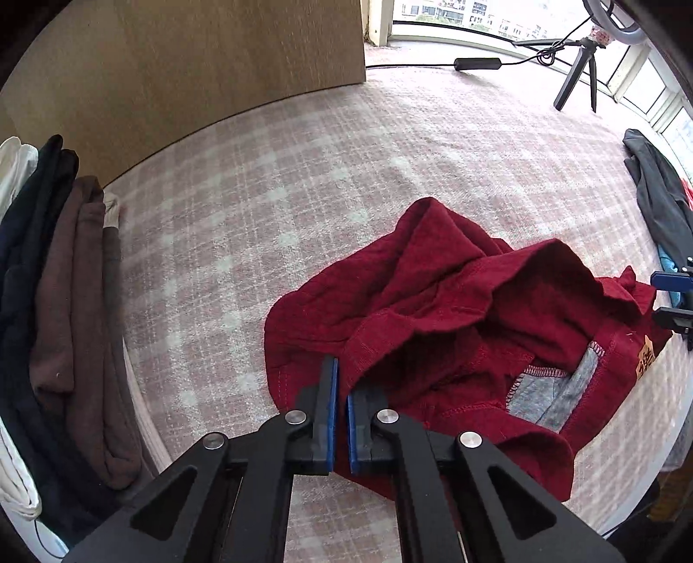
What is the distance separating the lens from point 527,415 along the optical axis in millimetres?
123

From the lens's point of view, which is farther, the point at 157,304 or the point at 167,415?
the point at 157,304

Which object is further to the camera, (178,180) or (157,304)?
(178,180)

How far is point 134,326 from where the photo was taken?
15.5cm

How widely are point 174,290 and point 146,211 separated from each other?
0.093 metres

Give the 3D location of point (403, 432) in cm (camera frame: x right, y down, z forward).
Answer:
(1.8, 4.1, 6.9)

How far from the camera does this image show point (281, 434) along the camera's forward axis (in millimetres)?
68

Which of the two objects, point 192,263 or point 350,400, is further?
point 192,263

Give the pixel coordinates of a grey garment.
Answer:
(657, 204)

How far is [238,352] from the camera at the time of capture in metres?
0.150

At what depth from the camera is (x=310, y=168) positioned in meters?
0.186

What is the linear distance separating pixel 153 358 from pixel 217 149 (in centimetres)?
18.4

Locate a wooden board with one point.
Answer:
(195, 65)

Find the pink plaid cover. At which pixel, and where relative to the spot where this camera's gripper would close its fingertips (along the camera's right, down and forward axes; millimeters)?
(303, 173), offset (-30, -124, 54)

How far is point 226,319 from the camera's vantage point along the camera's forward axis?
15.6 centimetres

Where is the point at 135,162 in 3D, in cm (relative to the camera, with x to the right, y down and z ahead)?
(-22.8, -14.4, 20.0)

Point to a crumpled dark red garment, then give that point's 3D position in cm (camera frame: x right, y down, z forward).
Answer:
(433, 303), at (4.2, 0.5, 12.0)

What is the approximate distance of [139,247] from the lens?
17.3 centimetres

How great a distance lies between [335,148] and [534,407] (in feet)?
0.774

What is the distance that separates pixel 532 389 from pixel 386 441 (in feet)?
0.393

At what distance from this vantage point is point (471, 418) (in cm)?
11.1
